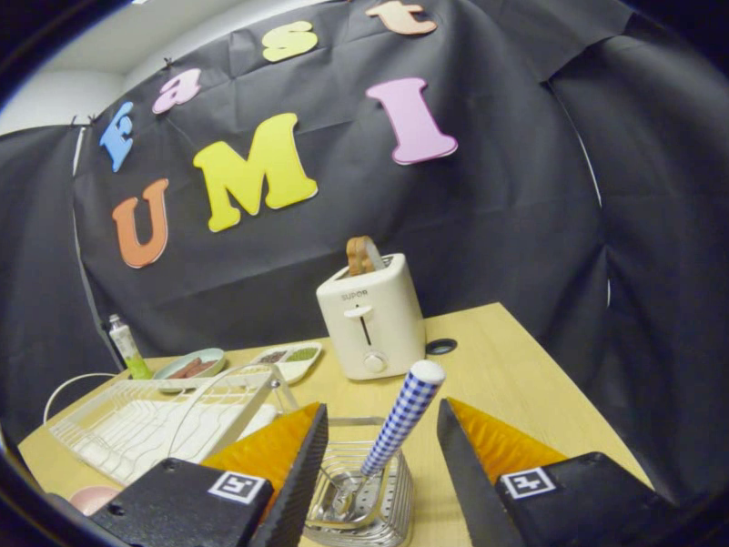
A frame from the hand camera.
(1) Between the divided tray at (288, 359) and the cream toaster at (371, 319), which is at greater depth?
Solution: divided tray
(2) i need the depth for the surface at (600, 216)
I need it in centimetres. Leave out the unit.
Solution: 55.4
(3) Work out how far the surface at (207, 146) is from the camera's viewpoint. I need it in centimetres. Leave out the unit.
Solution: 68.7
